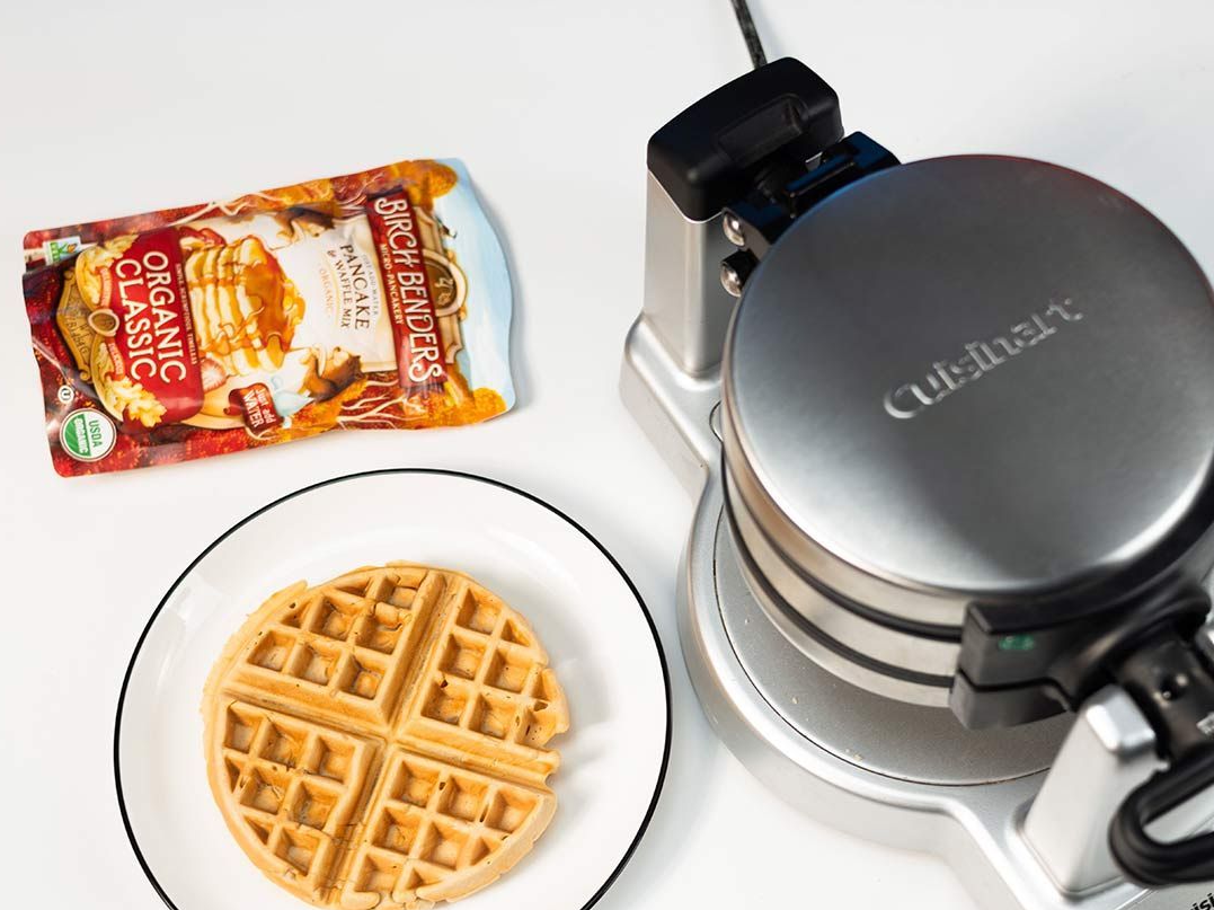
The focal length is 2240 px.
est. length of the pancake mix bag at 269,320:
25.0 centimetres
the pancake mix bag at 269,320 breadth:
12.9 centimetres
width of the golden brown waffle at 384,739:
17.0 centimetres
the stainless steel lid at 972,386 / the pancake mix bag at 269,320 distance:
43.8 centimetres
the stainless steel lid at 972,386/the golden brown waffle at 384,739 farther from lens:
The golden brown waffle
